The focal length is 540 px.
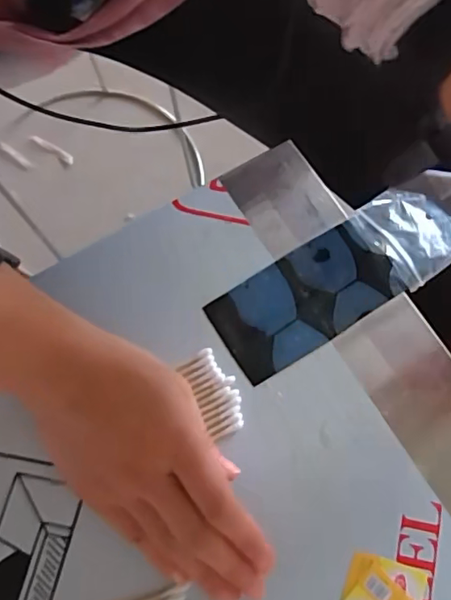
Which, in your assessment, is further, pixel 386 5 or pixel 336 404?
pixel 336 404

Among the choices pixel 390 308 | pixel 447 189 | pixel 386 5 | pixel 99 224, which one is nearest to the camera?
pixel 386 5

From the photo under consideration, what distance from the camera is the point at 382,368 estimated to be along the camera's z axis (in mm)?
328

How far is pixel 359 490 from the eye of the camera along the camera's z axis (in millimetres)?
302

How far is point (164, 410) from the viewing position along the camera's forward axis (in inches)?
11.12

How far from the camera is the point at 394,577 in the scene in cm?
28.8

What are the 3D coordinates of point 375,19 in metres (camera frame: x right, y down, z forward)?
(0.071, -0.132, 0.248)

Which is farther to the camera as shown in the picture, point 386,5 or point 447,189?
point 447,189

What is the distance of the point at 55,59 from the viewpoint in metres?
0.44

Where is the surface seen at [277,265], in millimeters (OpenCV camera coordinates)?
(34, -22, 346)

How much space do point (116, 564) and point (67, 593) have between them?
0.096ft

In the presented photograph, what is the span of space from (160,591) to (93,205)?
69.0 centimetres

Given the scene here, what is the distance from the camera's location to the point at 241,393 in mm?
320

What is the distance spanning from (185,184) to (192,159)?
0.04m

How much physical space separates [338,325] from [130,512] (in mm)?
162

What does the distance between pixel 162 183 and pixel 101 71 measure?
20.1cm

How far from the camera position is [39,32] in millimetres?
349

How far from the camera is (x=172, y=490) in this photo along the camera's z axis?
271mm

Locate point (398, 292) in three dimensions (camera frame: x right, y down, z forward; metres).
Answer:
(0.112, -0.005, 0.340)

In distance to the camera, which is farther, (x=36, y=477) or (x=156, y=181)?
(x=156, y=181)

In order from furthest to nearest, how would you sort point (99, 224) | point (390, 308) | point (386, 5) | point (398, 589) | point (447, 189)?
point (99, 224) > point (447, 189) > point (390, 308) > point (398, 589) > point (386, 5)

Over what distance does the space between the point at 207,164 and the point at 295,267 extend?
58.1 centimetres

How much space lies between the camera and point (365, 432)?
1.028ft
